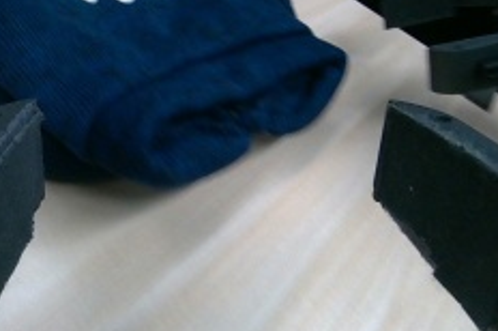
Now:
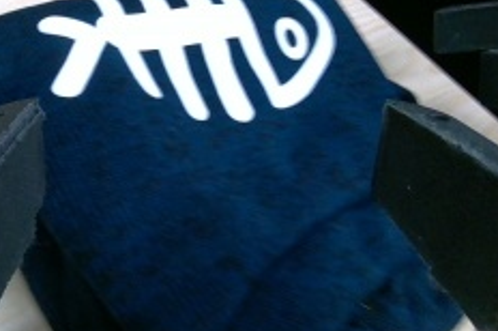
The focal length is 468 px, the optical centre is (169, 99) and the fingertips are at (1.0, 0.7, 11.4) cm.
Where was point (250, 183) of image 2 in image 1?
[131, 37]
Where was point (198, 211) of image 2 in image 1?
[84, 44]
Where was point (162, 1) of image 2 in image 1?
out of view
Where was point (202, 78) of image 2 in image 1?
out of view
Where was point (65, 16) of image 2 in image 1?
out of view
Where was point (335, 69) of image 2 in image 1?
out of view
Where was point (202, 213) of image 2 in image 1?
[88, 46]
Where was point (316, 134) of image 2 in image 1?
[190, 9]
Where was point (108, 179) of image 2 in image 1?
[12, 25]
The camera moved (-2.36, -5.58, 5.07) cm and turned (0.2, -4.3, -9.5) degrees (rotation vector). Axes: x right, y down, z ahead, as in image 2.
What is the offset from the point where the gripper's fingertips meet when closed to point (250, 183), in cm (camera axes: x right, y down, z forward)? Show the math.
In image 1: (131, 37)
Lens distortion: small
Corrected for the turn = (131, 37) rotated by (-0.2, 4.3, 9.5) degrees = (177, 36)
Parallax in y = 36 - 183 = -147 px
Pixels from centre = 36 - 99 = -63 px
Depth = (focal length * move down - pixels from centre * move ahead) / parallax = (468 * (-5.58) - (-63) * 5.07) / (-147) = (-2611.44 - (-319.41)) / (-147) = -2292.03 / (-147) = 15.6 cm
Right of the camera = (x - centre x) * depth / focal length = (250 - 169) * 15.6 / 468 = 2.7 cm
Down from the camera = (y - centre y) * depth / focal length = (183 - 99) * 15.6 / 468 = 2.8 cm
From the fingertips = (right, down, depth) - fingertips = (2.7, 2.8, 15.6) - (1.0, 0.7, 11.4) = (1.7, 2.1, 4.2) cm
If I closed now, would that point be between the fingertips? no
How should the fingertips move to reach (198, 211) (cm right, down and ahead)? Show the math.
In image 1: (84, 44)
Lens distortion: small
Corrected for the turn = (84, 44) rotated by (-0.2, 4.3, 9.5) degrees = (130, 36)
Parallax in y = 36 - 211 = -175 px
Pixels from centre = 36 - 99 = -63 px
Depth = (focal length * move down - pixels from centre * move ahead) / parallax = (468 * (-5.58) - (-63) * 5.07) / (-175) = (-2611.44 - (-319.41)) / (-175) = -2292.03 / (-175) = 13.1 cm
Right of the camera = (x - centre x) * depth / focal length = (198 - 169) * 13.1 / 468 = 0.8 cm
Down from the camera = (y - centre y) * depth / focal length = (211 - 99) * 13.1 / 468 = 3.1 cm
From the fingertips = (right, down, depth) - fingertips = (0.8, 3.1, 13.1) - (1.0, 0.7, 11.4) = (-0.2, 2.4, 1.7) cm
If I closed now, would that point be between the fingertips? no
